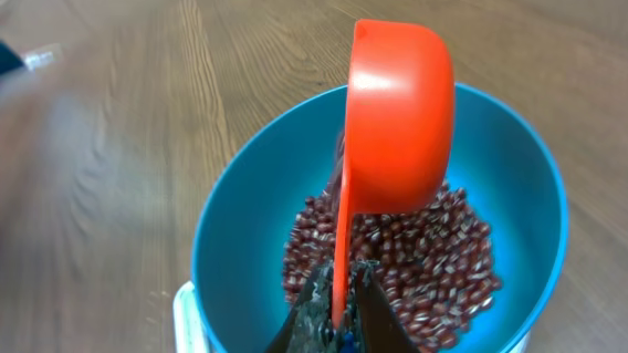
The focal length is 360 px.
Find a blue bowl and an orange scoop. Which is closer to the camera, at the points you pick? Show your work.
Blue bowl: pixel (502, 164), depth ≈ 18.5 cm
Orange scoop: pixel (401, 81), depth ≈ 9.8 cm
Comparison: 9.8 < 18.5
Answer: orange scoop
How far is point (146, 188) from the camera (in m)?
0.375
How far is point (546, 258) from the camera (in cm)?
13.2
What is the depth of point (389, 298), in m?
0.182
